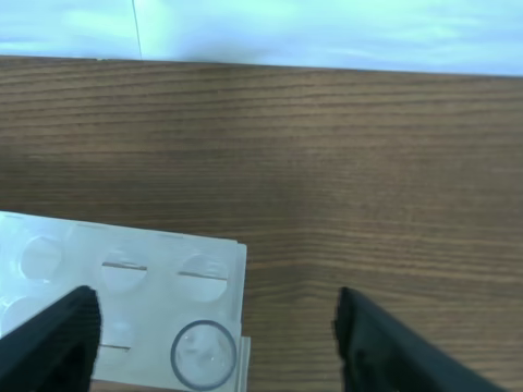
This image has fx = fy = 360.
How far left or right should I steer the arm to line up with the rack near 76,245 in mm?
left by 57
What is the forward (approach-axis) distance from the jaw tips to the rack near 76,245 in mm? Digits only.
35
